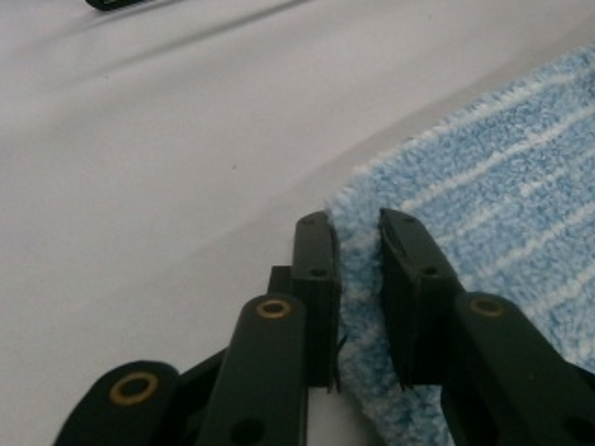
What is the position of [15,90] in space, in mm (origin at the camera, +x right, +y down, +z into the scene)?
(-89, -42, 130)

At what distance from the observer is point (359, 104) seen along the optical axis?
0.469 feet

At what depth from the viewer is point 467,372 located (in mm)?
62

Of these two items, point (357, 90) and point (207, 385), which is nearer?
point (207, 385)

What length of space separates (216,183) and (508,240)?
82 mm

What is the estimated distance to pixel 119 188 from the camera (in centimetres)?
12.0

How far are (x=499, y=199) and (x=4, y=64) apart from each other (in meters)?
0.156

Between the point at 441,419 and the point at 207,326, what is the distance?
0.060 metres

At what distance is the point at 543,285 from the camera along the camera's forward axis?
91 mm

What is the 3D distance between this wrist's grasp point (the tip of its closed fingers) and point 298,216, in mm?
19

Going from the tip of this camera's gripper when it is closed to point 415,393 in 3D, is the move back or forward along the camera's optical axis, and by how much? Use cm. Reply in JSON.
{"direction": "back", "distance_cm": 3.0}

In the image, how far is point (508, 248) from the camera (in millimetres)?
94

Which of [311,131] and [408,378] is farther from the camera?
[311,131]

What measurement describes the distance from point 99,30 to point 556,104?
0.150 m

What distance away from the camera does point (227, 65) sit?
0.144 m

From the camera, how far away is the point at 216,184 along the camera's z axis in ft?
0.406

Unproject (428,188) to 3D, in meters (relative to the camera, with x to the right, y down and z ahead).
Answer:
(0.033, -0.009, 0.099)

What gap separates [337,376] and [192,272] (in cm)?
4.9

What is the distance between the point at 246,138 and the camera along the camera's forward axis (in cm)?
13.2

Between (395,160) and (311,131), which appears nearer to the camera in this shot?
(395,160)

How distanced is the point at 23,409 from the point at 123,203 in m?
0.055

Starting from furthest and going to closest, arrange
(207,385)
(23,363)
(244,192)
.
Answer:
(244,192) → (23,363) → (207,385)

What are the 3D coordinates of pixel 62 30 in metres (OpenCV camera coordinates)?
(-0.081, -0.067, 0.142)

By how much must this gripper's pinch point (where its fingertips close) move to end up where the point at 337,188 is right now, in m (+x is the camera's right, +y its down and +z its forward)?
(-0.001, -0.018, 0.015)

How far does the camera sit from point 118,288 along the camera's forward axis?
10.8 cm

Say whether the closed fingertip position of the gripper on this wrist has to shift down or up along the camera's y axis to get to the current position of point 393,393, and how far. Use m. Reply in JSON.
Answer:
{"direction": "down", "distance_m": 0.028}

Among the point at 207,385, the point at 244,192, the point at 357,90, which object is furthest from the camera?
the point at 357,90
